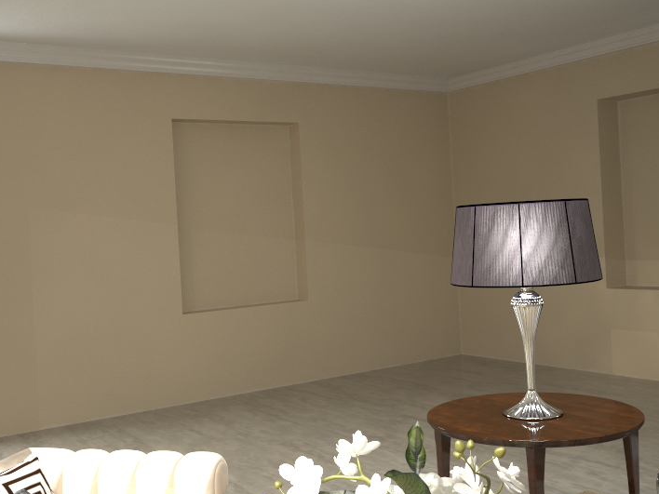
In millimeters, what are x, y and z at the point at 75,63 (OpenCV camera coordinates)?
(-1603, -1159, 5165)

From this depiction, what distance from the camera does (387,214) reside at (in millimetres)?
6646

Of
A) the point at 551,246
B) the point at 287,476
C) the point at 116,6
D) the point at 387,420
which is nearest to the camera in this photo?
the point at 287,476

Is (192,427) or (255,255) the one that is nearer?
(192,427)

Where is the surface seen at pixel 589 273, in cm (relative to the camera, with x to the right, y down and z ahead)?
(78, 8, 249)

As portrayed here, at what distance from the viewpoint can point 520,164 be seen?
643 cm

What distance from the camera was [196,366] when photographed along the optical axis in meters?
5.66

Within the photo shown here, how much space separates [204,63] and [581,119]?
2714mm

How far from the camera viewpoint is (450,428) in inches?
100

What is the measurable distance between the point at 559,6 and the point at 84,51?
2.94m

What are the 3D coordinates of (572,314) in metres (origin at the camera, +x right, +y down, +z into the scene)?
(1.79, 0.50, 6.11)

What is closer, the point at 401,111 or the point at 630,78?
the point at 630,78

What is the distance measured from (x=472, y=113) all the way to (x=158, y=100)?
8.77ft

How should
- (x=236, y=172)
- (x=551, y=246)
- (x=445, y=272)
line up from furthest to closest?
1. (x=445, y=272)
2. (x=236, y=172)
3. (x=551, y=246)

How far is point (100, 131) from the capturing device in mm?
5281

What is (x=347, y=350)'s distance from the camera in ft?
21.0

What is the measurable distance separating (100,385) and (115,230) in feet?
3.29

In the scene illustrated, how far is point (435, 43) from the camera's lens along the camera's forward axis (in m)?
5.63

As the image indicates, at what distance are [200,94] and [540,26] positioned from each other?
2312 millimetres

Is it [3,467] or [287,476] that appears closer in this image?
[287,476]

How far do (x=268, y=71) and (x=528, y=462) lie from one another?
4194 millimetres

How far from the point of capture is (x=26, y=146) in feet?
16.5

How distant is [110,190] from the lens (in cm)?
532
